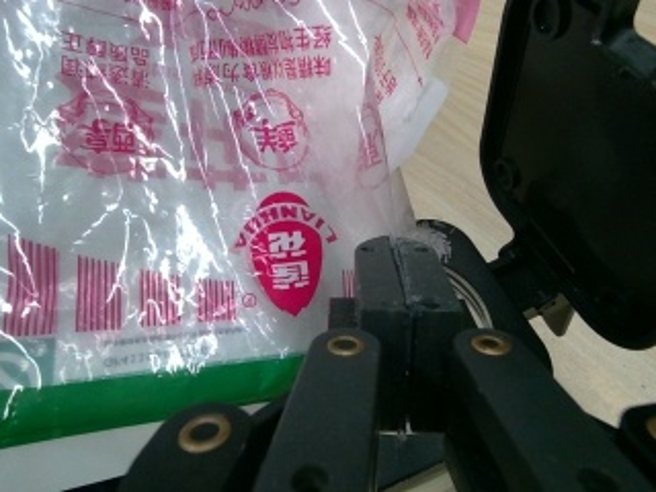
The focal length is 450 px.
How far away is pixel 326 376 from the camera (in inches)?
2.56

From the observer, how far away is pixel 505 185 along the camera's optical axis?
5.08 inches

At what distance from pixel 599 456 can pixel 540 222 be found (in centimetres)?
8.4

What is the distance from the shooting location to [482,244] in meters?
0.234

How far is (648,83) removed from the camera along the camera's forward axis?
7.2cm

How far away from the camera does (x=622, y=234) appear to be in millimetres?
92

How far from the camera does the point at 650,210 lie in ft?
0.268

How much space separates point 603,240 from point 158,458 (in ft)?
0.320

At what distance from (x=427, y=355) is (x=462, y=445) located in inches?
0.62

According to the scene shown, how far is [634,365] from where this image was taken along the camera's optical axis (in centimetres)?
18.6

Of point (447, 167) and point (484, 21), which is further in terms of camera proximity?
point (484, 21)

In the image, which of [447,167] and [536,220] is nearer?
[536,220]

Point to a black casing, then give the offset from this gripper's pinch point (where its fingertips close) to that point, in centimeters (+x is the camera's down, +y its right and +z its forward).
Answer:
[636, 175], offset (-2.0, 4.4, -3.0)

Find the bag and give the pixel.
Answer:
(124,185)

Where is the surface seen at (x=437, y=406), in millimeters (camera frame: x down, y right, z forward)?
(29, 20, 78)

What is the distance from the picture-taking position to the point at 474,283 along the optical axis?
0.134 m

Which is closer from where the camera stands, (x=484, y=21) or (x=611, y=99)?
(x=611, y=99)

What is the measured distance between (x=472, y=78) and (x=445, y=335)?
276 millimetres

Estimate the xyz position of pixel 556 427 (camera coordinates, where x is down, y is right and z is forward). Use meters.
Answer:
(0.022, 0.028, 0.052)
